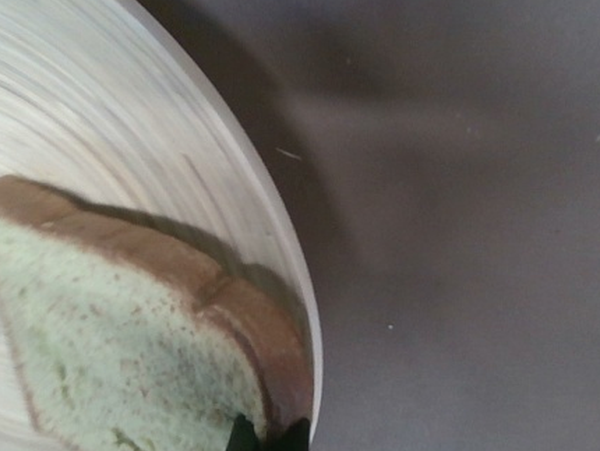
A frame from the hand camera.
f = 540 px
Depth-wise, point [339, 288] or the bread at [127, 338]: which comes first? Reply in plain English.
The bread at [127, 338].
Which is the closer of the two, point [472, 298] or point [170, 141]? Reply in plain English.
Point [170, 141], by the look of it.
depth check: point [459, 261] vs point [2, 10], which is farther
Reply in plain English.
It's point [459, 261].
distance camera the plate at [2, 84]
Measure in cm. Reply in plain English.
18.2 centimeters from the camera.
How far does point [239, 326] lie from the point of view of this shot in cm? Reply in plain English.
14.7 centimeters from the camera.
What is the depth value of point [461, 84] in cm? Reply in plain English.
Close to 16.7 centimeters.
